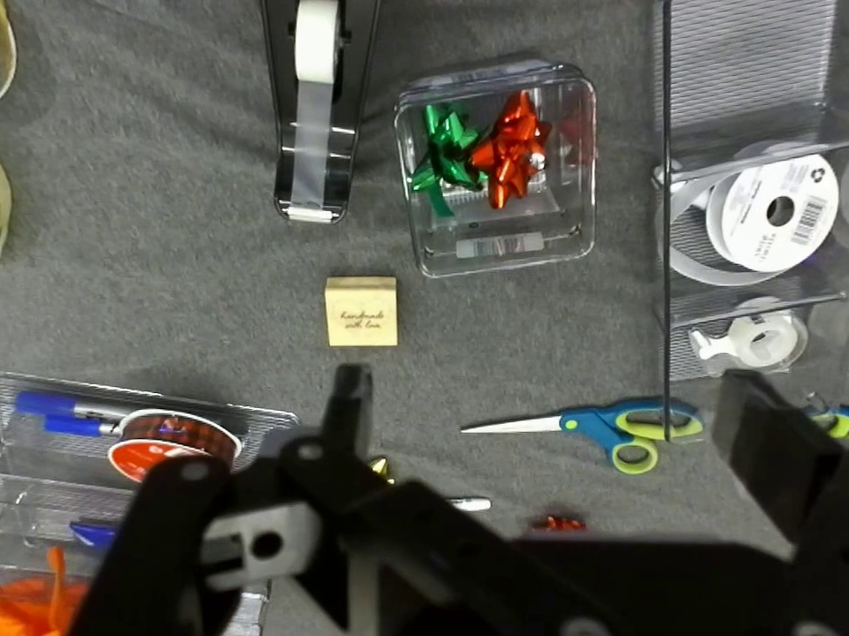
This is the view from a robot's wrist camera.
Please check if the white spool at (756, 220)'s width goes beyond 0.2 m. no
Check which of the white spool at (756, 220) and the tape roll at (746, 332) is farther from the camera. tape roll
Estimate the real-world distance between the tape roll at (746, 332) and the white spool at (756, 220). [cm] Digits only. 10.8
